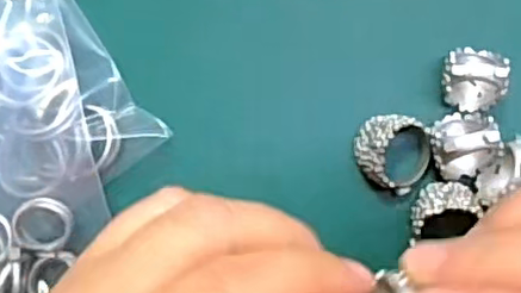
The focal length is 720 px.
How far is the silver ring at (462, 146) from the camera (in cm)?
25.4
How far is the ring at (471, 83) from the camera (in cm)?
25.5
